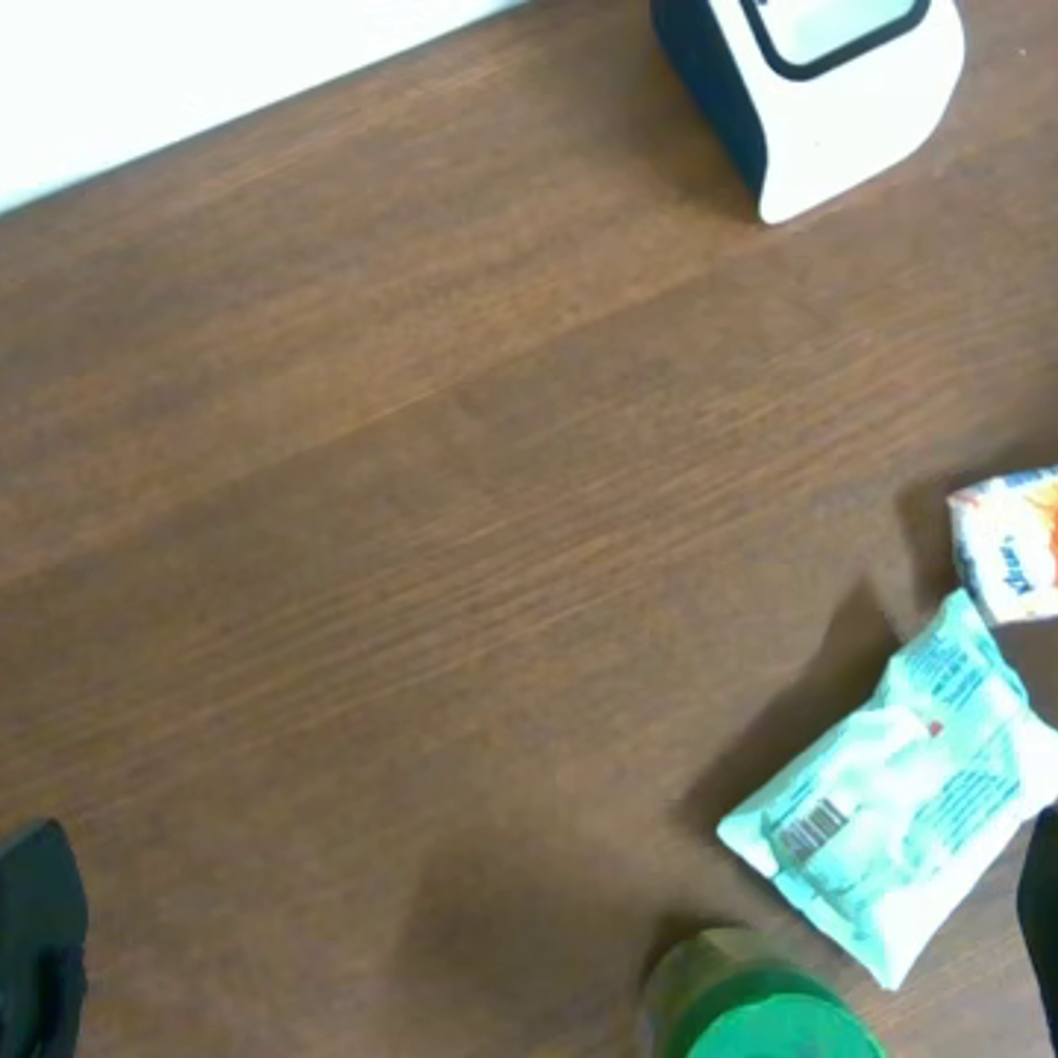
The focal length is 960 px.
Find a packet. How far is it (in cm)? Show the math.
Location: (886, 818)
Endpoints: (802, 912), (1025, 689)
Size in pixels = √((1025 - 802)² + (912 - 689)²) = 315 px
Real size ≈ 11.2 cm
Depth = focal length × real size / size in pixels = 960 × 11.2 / 315 = 34.1 cm
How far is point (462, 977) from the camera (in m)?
0.353
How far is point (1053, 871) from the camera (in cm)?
9.0
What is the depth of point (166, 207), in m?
0.405
